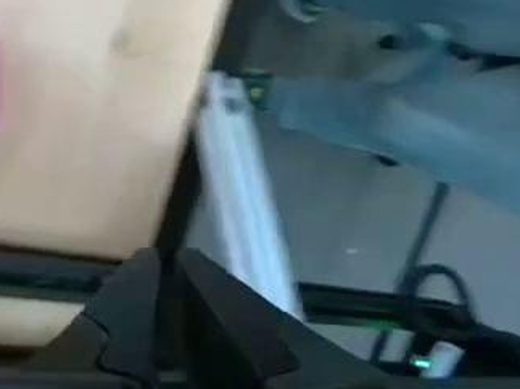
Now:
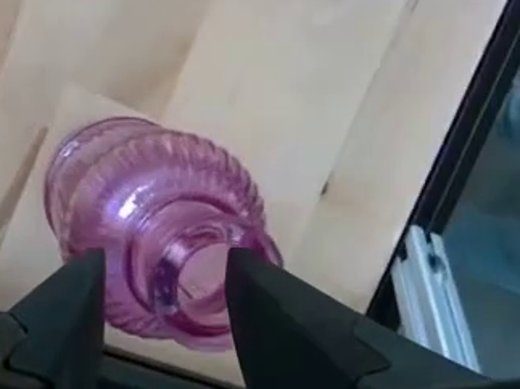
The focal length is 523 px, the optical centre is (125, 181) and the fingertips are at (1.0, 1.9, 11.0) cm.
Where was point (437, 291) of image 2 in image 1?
[233, 131]
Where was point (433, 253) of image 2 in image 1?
[232, 96]
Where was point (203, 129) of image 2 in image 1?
out of view
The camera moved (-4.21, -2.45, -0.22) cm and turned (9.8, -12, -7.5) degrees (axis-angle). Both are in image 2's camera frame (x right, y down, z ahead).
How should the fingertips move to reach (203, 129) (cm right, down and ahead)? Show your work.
Match in image 1: out of view, so can't triangulate
Estimated depth ≈ 23.7 cm
Right of the camera = (x - centre x) · depth / focal length = (203 - 125) · 23.7 / 523 = 3.5 cm
Down from the camera = (y - centre y) · depth / focal length = (129 - 181) · 23.7 / 523 = -2.4 cm
From the fingertips = (right, down, depth) - fingertips = (3.5, -2.4, 23.7) - (1.0, 1.9, 11.0) = (2.5, -4.3, 12.7) cm
Is that point where the fingertips would close? no
